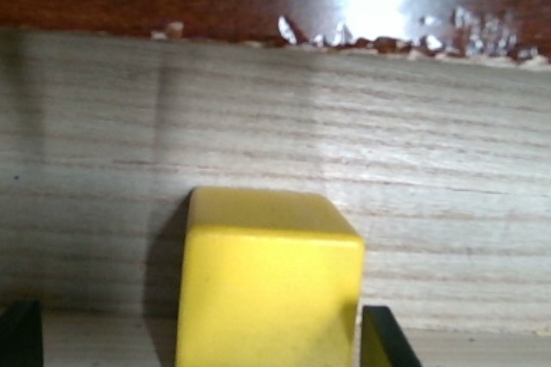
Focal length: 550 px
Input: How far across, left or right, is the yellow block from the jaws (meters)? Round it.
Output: 0.02 to the right
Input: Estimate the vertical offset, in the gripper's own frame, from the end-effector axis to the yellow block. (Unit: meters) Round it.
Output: 0.02 up
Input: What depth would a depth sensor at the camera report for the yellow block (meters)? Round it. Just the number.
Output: 0.15
